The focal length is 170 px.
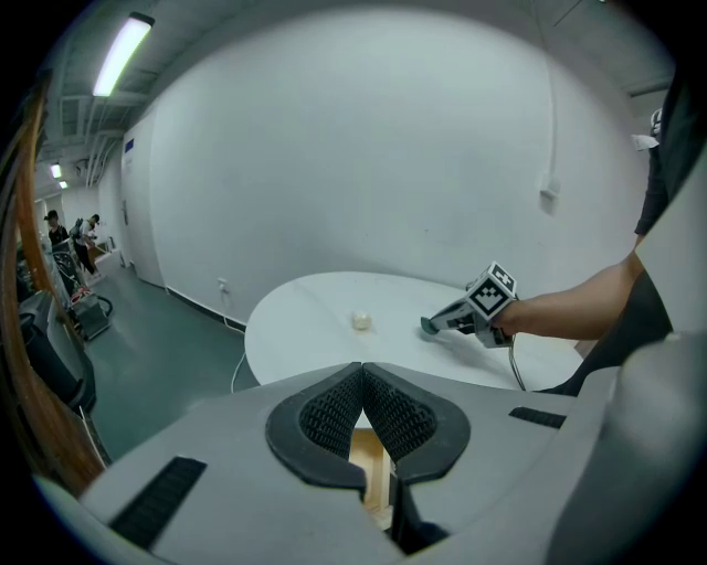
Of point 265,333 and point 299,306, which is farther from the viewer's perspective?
point 299,306

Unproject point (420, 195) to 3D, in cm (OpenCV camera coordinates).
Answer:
(24.7, -34.5, 60.1)

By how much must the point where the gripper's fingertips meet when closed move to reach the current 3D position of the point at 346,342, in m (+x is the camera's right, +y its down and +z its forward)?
(-0.034, 0.080, 0.243)

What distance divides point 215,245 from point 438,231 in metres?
1.300

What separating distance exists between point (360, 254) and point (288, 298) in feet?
1.306

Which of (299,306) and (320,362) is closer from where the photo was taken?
(320,362)

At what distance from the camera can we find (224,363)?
0.904 meters

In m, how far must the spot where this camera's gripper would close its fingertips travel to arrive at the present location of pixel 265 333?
0.307

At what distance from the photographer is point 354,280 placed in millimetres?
620

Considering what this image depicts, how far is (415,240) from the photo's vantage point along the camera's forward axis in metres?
0.676

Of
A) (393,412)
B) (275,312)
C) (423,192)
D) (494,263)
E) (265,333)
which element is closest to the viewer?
(393,412)

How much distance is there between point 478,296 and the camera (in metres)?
0.265

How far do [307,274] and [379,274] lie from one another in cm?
37.3

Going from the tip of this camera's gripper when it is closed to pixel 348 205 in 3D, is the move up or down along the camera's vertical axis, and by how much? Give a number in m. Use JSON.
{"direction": "up", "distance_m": 0.377}

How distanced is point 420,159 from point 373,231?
0.348 m

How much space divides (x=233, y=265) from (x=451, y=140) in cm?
131.9

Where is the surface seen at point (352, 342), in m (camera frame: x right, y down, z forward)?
(-0.012, 0.134, 0.355)

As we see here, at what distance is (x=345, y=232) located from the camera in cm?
71.9

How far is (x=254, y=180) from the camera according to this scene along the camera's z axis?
68.6 centimetres

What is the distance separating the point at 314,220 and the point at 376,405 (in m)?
0.759

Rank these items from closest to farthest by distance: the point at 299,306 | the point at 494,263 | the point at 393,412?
the point at 393,412, the point at 494,263, the point at 299,306

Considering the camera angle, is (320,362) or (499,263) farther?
(499,263)

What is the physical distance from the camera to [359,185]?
62.8 cm

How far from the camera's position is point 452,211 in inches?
23.53

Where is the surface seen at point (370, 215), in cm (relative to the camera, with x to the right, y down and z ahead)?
(5.2, -27.9, 67.1)

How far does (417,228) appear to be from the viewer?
65.7 centimetres

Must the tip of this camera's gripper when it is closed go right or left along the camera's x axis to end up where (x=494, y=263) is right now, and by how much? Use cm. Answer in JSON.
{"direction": "right", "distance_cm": 26.2}
